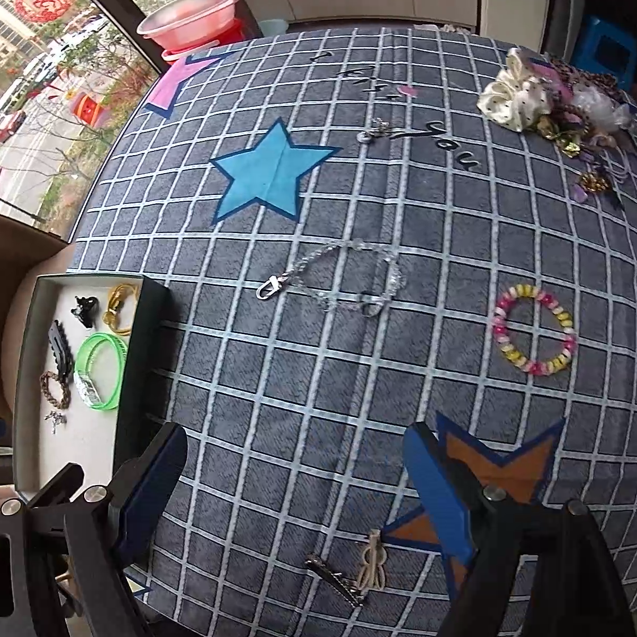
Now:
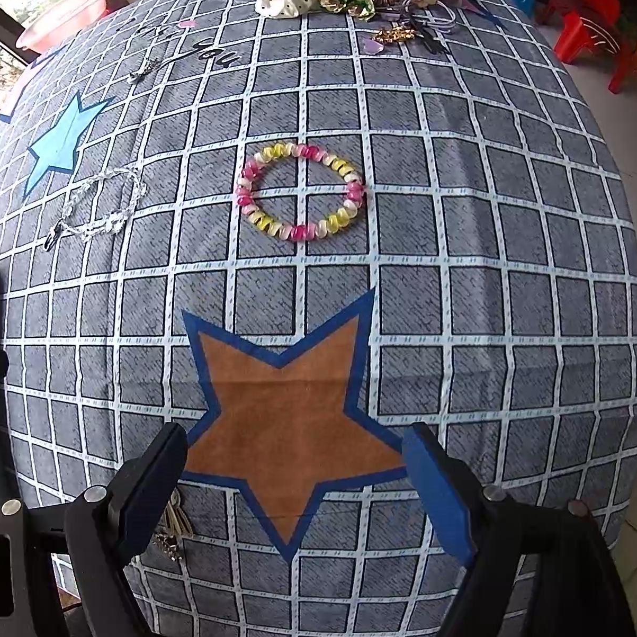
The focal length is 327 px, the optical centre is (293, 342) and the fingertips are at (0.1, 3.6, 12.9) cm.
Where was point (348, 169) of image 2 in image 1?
[569, 323]
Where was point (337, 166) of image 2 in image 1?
[562, 318]
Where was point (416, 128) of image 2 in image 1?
[605, 290]
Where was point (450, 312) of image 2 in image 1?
[600, 438]
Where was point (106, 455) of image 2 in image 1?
[314, 519]
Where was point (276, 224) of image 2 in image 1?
[522, 358]
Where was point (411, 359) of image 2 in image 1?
[574, 468]
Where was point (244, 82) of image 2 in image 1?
[488, 198]
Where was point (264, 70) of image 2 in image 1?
[502, 191]
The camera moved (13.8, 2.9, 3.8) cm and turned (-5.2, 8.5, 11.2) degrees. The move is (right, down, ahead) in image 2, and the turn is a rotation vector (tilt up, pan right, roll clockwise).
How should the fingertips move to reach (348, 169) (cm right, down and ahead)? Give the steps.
Match in image 1: (569, 323)
Lens distortion: too large to triangulate
Estimated depth ≈ 16.4 cm
Right of the camera ≈ 3.1 cm
Down from the camera ≈ -9.7 cm
Offset = (right, down, depth) − fingertips = (3.1, -9.7, 16.4) − (0.1, 3.6, 12.9) = (3.0, -13.3, 3.5) cm
If I closed now, would that point be between the fingertips? no
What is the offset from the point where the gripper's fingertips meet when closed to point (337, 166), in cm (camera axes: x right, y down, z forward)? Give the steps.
Match in image 1: (562, 318)
Lens distortion: too large to triangulate
Estimated depth ≈ 16.7 cm
Right of the camera ≈ 2.5 cm
Down from the camera ≈ -10.1 cm
Offset = (right, down, depth) − fingertips = (2.5, -10.1, 16.7) − (0.1, 3.6, 12.9) = (2.4, -13.7, 3.8) cm
If I closed now, would that point be between the fingertips? no
